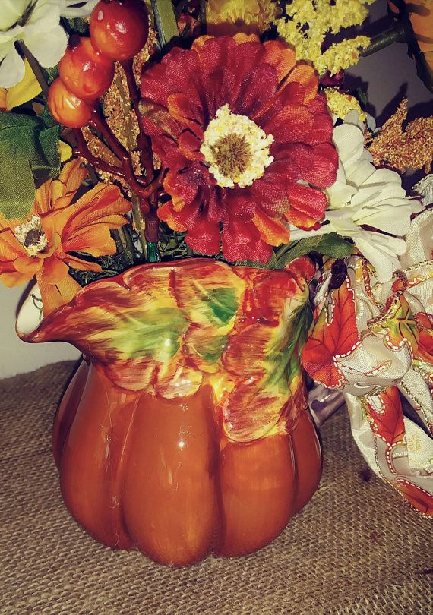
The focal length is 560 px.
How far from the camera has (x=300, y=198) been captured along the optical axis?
0.32 m

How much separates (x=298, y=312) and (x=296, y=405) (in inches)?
3.4

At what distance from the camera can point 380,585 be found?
1.53 feet

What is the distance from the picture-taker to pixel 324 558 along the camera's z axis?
1.60ft

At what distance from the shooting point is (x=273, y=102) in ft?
1.00

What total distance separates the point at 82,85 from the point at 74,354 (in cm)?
56

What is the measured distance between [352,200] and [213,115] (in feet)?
0.35

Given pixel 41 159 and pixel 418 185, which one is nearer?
pixel 41 159

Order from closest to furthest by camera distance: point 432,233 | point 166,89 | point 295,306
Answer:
point 166,89, point 295,306, point 432,233

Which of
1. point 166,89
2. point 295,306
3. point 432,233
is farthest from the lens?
point 432,233

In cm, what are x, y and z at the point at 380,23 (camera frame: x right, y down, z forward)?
(23, -40, 78)

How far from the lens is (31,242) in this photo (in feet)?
1.21

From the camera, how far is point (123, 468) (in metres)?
0.41

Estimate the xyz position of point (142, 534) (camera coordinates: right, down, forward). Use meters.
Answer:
(-0.06, 0.17, 0.42)

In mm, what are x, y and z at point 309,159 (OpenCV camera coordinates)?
(51, -81, 306)

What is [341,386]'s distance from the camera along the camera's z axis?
1.50 feet

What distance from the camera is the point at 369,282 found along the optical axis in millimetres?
454

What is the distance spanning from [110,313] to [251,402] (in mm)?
118

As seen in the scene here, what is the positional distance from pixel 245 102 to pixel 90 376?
0.24 metres

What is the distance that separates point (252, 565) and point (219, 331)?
0.79 feet

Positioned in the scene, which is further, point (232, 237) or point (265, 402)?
point (265, 402)

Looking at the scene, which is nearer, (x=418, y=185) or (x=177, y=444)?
(x=177, y=444)

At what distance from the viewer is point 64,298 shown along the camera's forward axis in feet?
1.25
